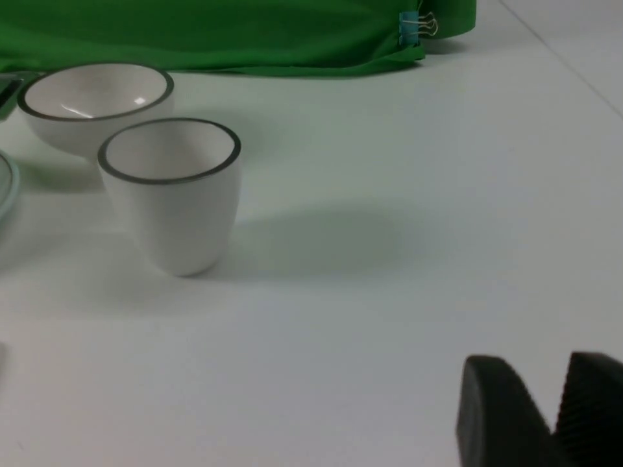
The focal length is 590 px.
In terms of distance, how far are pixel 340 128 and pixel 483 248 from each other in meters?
0.199

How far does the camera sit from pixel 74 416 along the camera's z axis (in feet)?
0.931

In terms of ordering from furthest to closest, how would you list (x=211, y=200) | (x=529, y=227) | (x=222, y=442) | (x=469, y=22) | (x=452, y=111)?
1. (x=469, y=22)
2. (x=452, y=111)
3. (x=529, y=227)
4. (x=211, y=200)
5. (x=222, y=442)

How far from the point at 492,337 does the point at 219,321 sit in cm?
15.5

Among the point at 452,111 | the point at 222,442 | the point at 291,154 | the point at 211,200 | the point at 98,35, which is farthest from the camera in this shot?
the point at 98,35

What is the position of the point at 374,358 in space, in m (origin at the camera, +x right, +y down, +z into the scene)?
(0.034, 0.067, 0.314)

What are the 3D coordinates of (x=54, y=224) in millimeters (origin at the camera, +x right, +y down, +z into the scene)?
(-176, -6, 410)

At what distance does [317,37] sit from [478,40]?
23.5cm

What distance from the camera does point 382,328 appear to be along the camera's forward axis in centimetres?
33.3

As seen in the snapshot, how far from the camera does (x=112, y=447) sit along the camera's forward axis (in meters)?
0.271

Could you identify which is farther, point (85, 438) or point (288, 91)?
point (288, 91)

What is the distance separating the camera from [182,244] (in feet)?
1.118

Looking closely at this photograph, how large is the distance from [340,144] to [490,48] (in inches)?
12.34

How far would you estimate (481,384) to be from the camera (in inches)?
3.80

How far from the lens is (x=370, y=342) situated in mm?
324

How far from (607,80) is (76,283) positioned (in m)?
0.571

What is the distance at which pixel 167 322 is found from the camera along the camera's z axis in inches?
13.19

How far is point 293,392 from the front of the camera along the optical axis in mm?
296

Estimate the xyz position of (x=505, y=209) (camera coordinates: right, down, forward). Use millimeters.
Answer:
(143, -17, 432)

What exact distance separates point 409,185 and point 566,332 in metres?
0.171

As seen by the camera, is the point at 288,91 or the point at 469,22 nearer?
the point at 288,91

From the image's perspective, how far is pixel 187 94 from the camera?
23.34 inches

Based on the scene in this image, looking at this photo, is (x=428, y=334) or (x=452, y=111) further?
(x=452, y=111)
